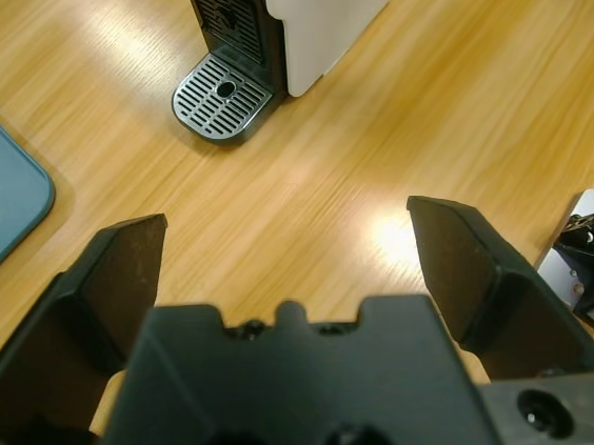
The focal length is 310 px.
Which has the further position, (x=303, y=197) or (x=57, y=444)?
(x=303, y=197)

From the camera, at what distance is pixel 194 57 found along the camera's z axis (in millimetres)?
350

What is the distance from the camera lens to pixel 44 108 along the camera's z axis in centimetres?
33.6

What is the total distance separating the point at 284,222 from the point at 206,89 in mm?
150

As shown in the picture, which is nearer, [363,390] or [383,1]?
[363,390]

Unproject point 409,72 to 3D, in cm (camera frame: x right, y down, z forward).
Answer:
(11.8, -15.8, 34.0)

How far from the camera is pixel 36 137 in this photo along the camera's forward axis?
1.072 feet

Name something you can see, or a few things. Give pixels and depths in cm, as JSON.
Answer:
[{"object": "drip tray", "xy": [223, 109], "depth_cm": 30.2}]

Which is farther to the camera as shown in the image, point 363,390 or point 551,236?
point 551,236

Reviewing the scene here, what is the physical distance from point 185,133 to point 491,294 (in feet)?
1.03

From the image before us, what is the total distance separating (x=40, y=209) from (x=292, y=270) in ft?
0.81

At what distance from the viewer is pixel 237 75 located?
12.30 inches

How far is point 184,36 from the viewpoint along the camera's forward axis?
0.36 meters

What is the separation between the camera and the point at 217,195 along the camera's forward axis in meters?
0.30

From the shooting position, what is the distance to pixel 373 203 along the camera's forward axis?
30.0cm

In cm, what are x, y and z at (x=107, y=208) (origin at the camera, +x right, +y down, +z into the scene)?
(-18.6, -1.3, 30.3)

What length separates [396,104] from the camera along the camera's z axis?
12.97 inches

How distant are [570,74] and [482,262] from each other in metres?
0.39
